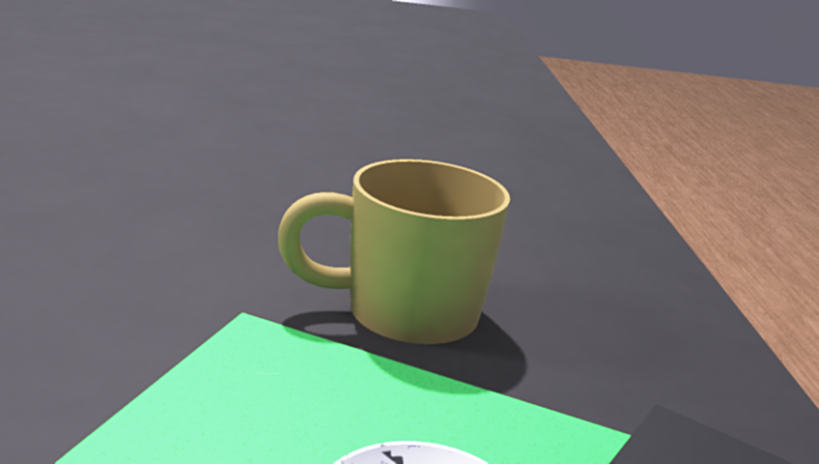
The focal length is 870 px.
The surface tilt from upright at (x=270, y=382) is 90°.
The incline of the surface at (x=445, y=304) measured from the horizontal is 85°.
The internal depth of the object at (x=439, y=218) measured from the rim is 6cm.
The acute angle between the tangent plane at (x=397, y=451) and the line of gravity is 40°.
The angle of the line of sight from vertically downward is 66°.
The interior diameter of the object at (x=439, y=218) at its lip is 7cm.
